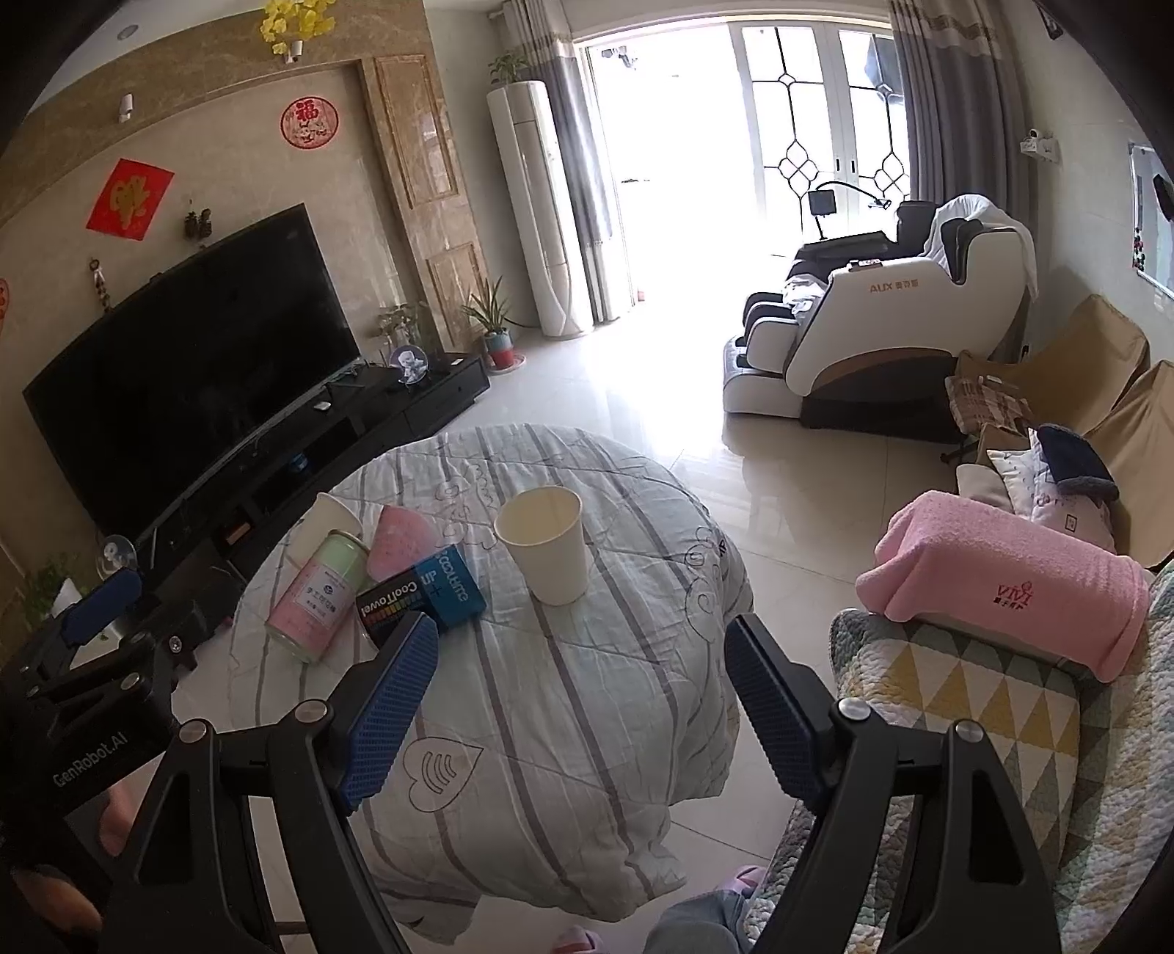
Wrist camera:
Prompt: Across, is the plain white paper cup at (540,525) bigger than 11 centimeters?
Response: No.

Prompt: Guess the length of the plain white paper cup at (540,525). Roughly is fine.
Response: About 10 centimeters.

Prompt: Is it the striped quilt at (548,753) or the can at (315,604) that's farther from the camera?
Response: The can.

